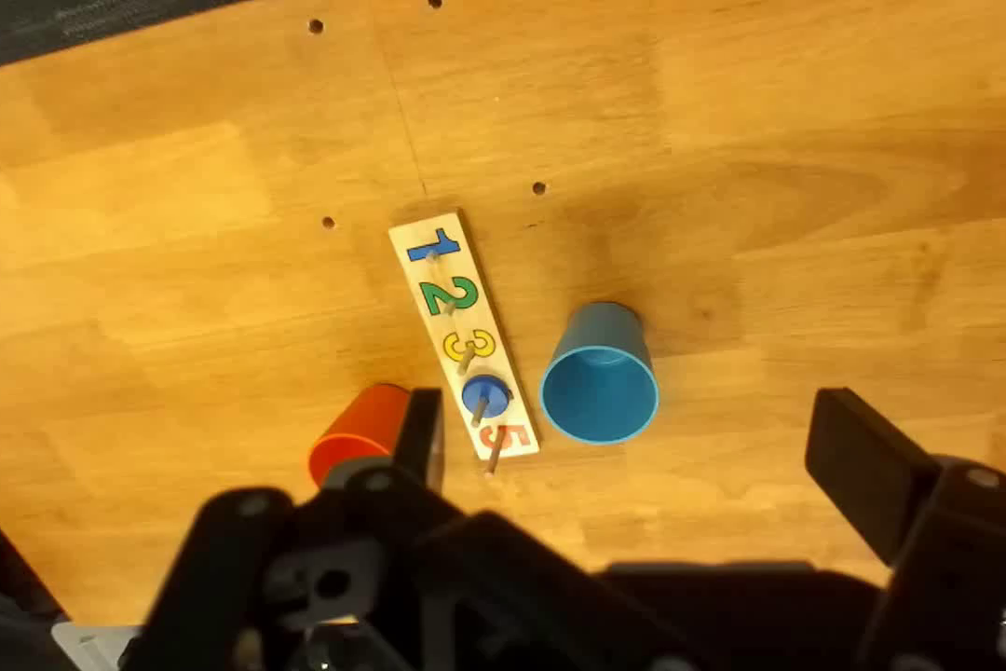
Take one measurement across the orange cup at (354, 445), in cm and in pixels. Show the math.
Actual size ≈ 10.0 cm
Opposite edges: (318, 485), (405, 391)
Size in pixels = √((405 - 318)² + (485 - 391)²) = 128 px
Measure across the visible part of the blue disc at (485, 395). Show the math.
Actual size ≈ 3.8 cm
Opposite edges: (463, 387), (507, 404)
Size in pixels = √((507 - 463)² + (404 - 387)²) = 47 px
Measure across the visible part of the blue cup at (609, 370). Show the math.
Actual size ≈ 9.5 cm
Opposite edges: (577, 439), (636, 316)
Size in pixels = √((636 - 577)² + (439 - 316)²) = 136 px
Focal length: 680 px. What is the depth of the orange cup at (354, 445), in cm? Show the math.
Depth = focal length × actual size / size in pixels = 680 × 10.0 / 128 = 53.1 cm
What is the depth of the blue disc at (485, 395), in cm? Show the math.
Depth = focal length × actual size / size in pixels = 680 × 3.8 / 47 = 55.0 cm
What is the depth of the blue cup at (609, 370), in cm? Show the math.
Depth = focal length × actual size / size in pixels = 680 × 9.5 / 136 = 47.5 cm
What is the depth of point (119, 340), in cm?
59.9
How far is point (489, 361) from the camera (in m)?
0.532
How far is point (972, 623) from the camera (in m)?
0.075
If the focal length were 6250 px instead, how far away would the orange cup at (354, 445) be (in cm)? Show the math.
Depth = focal length × actual size / size in pixels = 6250 × 10.0 / 128 = 488.3 cm
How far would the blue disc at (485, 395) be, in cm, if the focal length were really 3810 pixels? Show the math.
Depth = focal length × actual size / size in pixels = 3810 × 3.8 / 47 = 308.0 cm
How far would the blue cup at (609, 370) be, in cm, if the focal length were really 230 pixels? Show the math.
Depth = focal length × actual size / size in pixels = 230 × 9.5 / 136 = 16.1 cm
